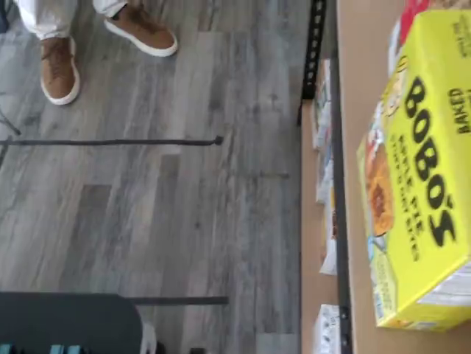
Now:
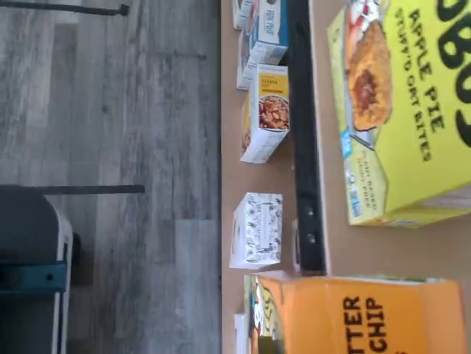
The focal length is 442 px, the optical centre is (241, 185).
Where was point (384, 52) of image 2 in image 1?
[386, 169]
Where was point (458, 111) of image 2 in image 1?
[430, 216]
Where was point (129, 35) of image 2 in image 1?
[222, 161]
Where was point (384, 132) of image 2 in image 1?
[391, 237]
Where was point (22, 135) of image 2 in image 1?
[126, 249]
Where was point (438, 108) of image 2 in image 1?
[419, 214]
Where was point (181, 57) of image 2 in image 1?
[266, 177]
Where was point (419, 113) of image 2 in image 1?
[409, 219]
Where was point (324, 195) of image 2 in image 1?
[353, 297]
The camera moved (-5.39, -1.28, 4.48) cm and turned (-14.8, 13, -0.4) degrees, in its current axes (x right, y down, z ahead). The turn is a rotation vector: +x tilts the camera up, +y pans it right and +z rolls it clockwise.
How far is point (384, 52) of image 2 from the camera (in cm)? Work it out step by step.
In image 1: (386, 169)
Lens distortion: small
Without the rotation = (386, 169) rotated by (14.8, -13, 0.4) degrees = (285, 55)
Parallax in x = 285 - 384 = -99 px
Pixels from centre = 285 - 241 = 44 px
Depth = (focal length * move right - pixels from centre * move ahead) / parallax = (442 * (-5.39) - 44 * 4.48) / (-99) = (-2382.38 - 197.12) / (-99) = -2579.5 / (-99) = 26.1 cm
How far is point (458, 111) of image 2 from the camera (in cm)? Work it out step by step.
In image 1: (430, 216)
Lens distortion: small
Without the rotation = (430, 216) rotated by (14.8, -13, 0.4) degrees = (322, 103)
Parallax in x = 322 - 458 = -136 px
Pixels from centre = 322 - 241 = 81 px
Depth = (focal length * move right - pixels from centre * move ahead) / parallax = (442 * (-5.39) - 81 * 4.48) / (-136) = (-2382.38 - 362.88) / (-136) = -2745.26 / (-136) = 20.2 cm
